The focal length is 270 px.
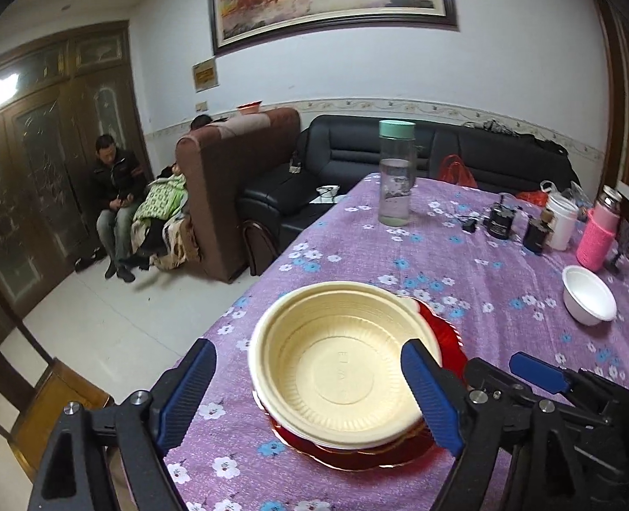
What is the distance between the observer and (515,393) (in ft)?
0.29

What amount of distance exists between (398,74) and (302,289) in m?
1.79

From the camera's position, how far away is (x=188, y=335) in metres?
1.28

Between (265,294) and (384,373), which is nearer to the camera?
(384,373)

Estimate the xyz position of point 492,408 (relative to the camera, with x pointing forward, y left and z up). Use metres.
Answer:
(0.061, -0.058, -0.048)

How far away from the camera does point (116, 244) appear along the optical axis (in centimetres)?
163.6

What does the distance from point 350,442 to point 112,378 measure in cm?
153.3

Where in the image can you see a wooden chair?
(50, 401)

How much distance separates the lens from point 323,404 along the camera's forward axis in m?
0.19

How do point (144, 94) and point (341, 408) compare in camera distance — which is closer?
point (341, 408)

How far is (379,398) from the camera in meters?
0.19

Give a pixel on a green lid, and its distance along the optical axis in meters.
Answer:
(397, 129), 0.426 meters

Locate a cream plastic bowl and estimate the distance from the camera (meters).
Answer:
(340, 366), 0.218 meters

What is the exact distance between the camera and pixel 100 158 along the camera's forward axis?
5.014 ft

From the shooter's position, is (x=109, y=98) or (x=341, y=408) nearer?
(x=341, y=408)

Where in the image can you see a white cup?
(560,220)

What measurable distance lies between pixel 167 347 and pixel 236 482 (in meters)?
1.31

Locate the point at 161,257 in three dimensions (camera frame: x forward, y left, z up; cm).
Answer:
(161.2, 104.9, -0.2)

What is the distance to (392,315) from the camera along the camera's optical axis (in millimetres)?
231

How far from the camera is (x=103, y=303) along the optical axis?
1.52 metres

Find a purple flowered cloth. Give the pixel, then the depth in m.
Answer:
(461,253), 0.436 m

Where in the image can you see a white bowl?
(588, 294)

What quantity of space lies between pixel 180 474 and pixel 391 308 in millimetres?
255
